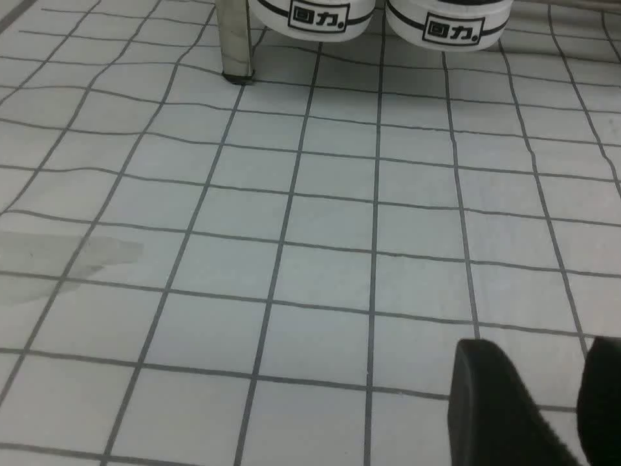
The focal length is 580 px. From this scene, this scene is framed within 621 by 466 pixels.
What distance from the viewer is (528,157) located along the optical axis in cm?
36.2

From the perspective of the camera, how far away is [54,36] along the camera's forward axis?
446 millimetres

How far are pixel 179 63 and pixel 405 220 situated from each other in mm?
215

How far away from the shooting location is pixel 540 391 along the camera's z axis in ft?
0.800

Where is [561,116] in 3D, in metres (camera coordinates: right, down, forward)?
(0.171, -0.079, 0.398)

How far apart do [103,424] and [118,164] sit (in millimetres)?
163

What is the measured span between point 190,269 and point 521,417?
8.52 inches

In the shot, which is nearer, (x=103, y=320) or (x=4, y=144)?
(x=103, y=320)

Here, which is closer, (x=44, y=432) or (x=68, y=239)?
(x=44, y=432)

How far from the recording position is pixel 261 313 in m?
0.267

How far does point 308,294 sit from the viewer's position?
27.7 cm

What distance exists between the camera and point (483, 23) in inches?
12.54

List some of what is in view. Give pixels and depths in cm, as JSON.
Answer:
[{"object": "shelf leg", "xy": [236, 45], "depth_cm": 38.8}]

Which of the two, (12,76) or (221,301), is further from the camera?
(12,76)

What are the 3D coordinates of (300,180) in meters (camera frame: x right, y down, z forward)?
(-0.006, -0.030, 0.337)

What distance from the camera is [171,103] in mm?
387

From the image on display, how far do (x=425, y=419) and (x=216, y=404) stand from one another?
0.275 feet

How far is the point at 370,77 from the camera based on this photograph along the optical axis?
423 mm
